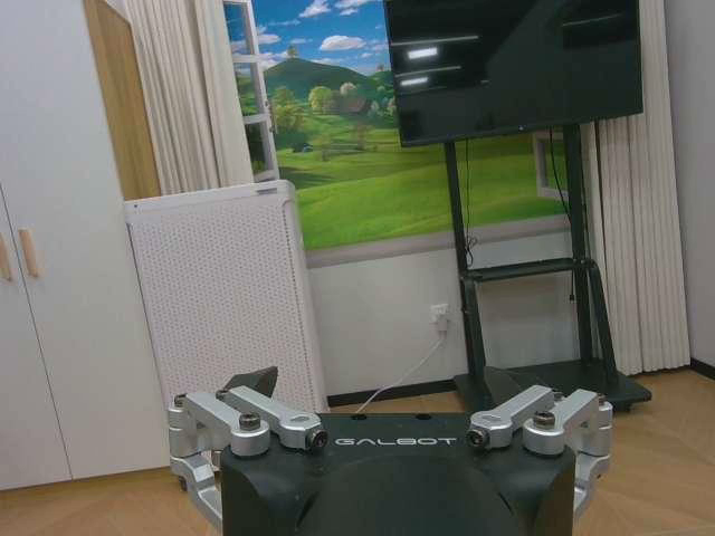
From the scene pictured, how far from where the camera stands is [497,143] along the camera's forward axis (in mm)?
1965

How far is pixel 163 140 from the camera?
1781 mm

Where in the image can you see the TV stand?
(536, 280)

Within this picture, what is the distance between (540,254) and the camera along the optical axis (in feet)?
6.750

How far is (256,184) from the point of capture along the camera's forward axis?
4.830ft

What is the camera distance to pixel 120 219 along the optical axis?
1500 millimetres

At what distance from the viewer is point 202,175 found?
1.811 meters

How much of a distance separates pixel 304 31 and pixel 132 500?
6.570 ft

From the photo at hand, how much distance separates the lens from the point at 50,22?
139.8cm

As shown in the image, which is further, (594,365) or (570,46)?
(594,365)

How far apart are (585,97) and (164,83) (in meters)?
1.686

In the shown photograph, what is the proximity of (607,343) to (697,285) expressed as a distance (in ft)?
1.661

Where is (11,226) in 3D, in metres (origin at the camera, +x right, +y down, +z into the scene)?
(-1.197, -0.166, 1.499)

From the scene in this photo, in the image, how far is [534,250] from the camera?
205.4cm

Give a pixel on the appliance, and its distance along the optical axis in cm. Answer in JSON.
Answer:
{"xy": [225, 303], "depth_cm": 151.7}

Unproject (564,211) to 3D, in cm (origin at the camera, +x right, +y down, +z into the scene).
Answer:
(95.4, -29.0, 202.6)

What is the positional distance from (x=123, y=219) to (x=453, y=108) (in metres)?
1.289

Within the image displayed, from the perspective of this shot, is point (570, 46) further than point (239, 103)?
No

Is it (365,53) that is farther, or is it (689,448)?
(365,53)
